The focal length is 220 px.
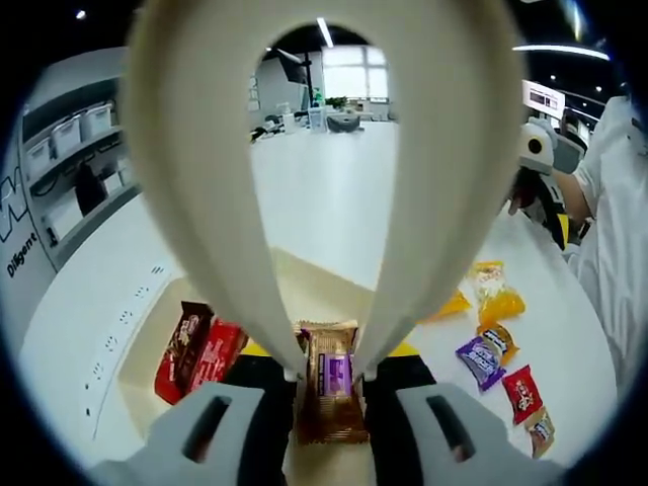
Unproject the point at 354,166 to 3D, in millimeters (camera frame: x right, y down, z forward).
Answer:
(59, -172, 467)

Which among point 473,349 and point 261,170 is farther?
point 261,170

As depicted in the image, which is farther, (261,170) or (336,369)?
(261,170)

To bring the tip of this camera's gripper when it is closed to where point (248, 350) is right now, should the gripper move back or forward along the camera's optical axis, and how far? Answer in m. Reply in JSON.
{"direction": "back", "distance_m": 0.043}

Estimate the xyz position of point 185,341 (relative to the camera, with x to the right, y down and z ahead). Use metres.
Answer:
(-0.109, 0.076, 0.123)

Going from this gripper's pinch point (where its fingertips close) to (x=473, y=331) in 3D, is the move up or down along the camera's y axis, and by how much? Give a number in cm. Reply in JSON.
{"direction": "down", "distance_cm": 2.2}

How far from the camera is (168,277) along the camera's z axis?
0.679ft

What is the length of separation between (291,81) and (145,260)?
180.3 centimetres

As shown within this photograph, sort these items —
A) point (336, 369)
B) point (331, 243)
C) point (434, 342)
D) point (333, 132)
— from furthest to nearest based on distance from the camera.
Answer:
point (333, 132)
point (331, 243)
point (434, 342)
point (336, 369)

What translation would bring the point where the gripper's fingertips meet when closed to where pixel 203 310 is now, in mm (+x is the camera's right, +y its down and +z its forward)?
(-101, 6, 23)

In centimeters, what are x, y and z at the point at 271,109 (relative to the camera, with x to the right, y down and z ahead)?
(-108.3, -251.0, 340.9)

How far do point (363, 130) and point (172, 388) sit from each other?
117.2 cm

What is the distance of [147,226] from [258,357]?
44.3 centimetres

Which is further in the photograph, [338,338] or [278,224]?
[278,224]

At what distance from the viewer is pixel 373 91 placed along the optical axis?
3.654 m

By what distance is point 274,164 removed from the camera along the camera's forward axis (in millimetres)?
542

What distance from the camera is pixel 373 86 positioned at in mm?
3598

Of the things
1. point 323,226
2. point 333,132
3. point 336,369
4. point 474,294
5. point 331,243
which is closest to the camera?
point 336,369

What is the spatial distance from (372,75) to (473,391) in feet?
16.620

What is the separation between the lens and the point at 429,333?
141 mm

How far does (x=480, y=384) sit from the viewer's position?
94 mm

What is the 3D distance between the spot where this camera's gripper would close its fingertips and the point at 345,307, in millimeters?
35

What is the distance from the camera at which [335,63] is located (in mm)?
3367

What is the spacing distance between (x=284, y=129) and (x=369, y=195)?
105.6 cm

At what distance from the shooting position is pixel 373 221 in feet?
0.903

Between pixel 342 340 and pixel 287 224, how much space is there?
19.7cm

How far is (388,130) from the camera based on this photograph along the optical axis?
101.9 centimetres
